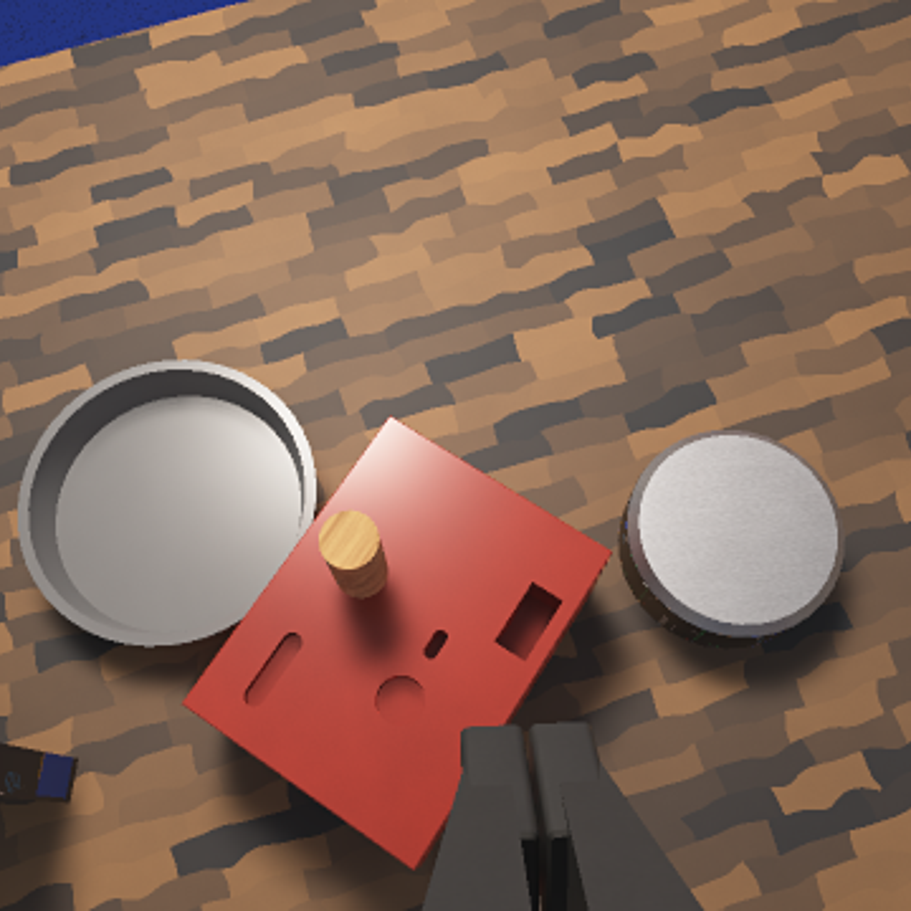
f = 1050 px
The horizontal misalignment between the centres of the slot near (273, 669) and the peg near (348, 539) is 4.7cm.
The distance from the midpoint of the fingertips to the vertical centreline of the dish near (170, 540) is 18.0cm.
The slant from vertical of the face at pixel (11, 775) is 0°.
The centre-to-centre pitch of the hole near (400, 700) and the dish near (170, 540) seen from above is 13.3cm.
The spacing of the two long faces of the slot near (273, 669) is 0.8cm.
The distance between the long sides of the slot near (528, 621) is 1.3cm.
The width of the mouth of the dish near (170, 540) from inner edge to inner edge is 11.5cm.
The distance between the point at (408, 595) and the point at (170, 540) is 12.4cm.
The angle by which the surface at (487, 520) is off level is 0°.
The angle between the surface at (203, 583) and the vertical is 90°.
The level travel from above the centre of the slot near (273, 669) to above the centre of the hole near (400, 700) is 4.7cm.
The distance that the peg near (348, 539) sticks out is 4.4cm.
